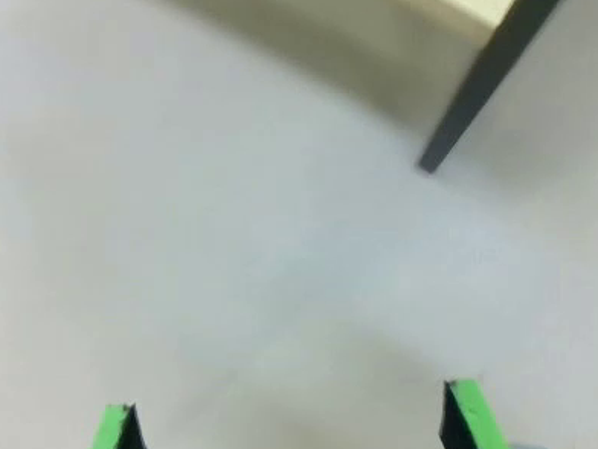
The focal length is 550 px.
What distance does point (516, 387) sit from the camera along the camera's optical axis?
0.29 meters

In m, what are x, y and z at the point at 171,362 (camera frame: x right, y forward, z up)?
(-0.074, 0.309, -0.081)

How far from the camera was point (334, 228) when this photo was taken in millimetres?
312

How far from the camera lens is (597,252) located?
300mm

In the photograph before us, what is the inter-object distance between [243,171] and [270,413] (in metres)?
0.14

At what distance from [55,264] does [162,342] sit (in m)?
0.09

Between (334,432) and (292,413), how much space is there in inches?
1.07

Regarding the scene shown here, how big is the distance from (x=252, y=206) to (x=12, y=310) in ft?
0.56

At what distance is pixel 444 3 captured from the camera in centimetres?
15.7

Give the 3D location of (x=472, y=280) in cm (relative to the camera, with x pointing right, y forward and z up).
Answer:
(9.9, 30.3, -3.1)

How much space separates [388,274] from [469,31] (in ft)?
0.56

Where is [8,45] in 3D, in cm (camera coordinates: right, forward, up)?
(-20.6, 34.1, 13.0)

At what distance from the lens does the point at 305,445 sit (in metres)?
0.30

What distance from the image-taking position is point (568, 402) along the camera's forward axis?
289mm

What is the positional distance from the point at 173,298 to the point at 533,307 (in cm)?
21.1

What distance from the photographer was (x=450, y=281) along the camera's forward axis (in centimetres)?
30.4

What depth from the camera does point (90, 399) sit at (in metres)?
0.31

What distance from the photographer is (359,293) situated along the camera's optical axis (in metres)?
0.31
